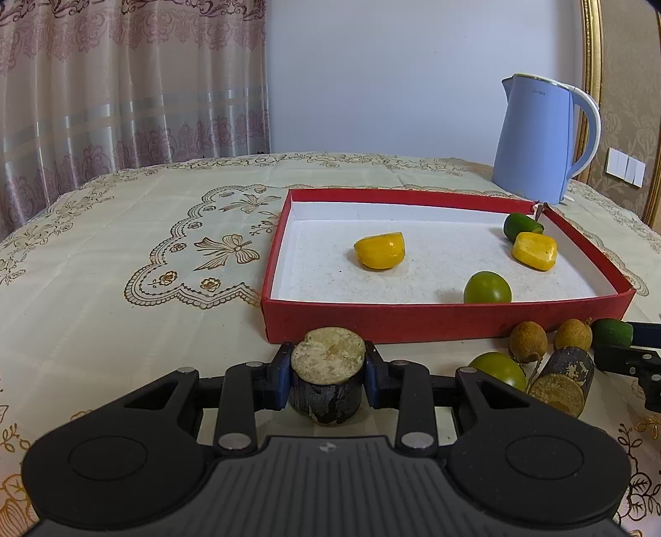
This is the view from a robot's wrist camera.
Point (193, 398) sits 8.1 cm from the camera.
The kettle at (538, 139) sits 42.5 cm from the camera.
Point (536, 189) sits 46.2 cm from the camera.
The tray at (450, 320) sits 17.3 cm from the camera.
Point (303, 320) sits 17.1 cm from the camera.
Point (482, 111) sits 99.7 cm from the camera.
